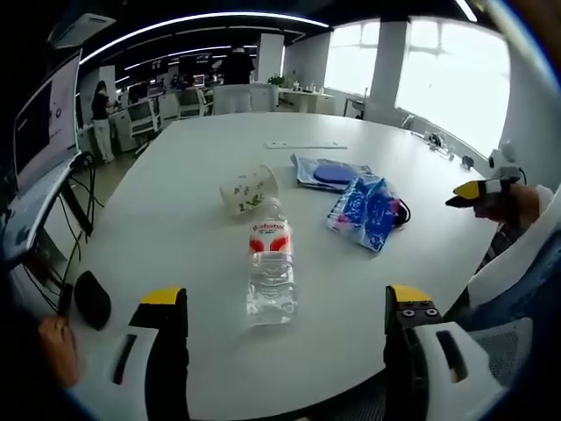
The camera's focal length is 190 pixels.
- Moving the center of a region of interest from the paper cup at 248,190 over to the blue packet at 365,210, is the horizontal move to the right or left?
- Right
- Dragging both straight at the camera, does the plastic bottle at 272,289 reach it before the blue packet at 365,210?
- Yes
- Looking at this photo, which side of the paper cup at 248,190 holds the blue packet at 365,210, right or left?
- Right
- Cutting a taut straight cable from the camera to each object, which object, the blue packet at 365,210 or the plastic bottle at 272,289, gets the longer cable?
- The blue packet
- Sweeping a ruler's edge top-to-bottom across the picture, which object does it meet first, the paper cup at 248,190 or the plastic bottle at 272,289?
- The paper cup
